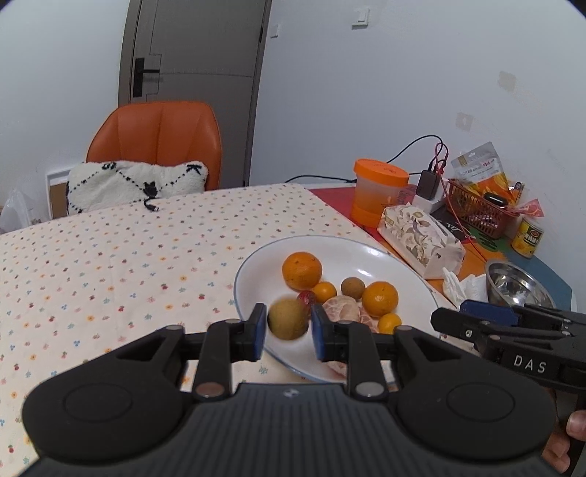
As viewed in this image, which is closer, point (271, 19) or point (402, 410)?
point (402, 410)

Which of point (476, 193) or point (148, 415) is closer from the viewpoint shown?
point (148, 415)

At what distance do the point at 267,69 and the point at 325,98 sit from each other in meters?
0.627

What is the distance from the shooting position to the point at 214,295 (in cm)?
27.9

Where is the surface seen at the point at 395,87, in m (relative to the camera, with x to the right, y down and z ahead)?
(0.377, -0.569, 0.812)

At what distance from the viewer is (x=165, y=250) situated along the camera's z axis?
1.097ft

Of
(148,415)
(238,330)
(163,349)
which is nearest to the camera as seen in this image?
(148,415)

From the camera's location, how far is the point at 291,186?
1.940 feet

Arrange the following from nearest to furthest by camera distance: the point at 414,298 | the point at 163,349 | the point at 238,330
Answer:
the point at 163,349 → the point at 238,330 → the point at 414,298

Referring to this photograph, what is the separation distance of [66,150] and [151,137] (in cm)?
88.9

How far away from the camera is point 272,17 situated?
1283 millimetres

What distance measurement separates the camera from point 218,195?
1.665ft

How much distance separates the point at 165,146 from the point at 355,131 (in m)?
0.735

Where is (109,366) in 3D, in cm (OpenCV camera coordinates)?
(-5.1, 3.4, 5.9)

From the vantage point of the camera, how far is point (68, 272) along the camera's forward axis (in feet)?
0.853

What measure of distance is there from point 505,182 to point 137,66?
173.9cm

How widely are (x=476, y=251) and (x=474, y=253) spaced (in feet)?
0.051

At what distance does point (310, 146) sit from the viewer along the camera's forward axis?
50.65 inches

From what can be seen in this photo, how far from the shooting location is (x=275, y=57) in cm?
135.9

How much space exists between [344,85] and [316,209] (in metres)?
0.821

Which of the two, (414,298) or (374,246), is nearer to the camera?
(414,298)

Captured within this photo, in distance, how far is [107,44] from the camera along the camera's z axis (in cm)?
91.8

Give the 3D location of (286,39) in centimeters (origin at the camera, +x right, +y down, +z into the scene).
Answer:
(-2.4, -116.7, 123.2)
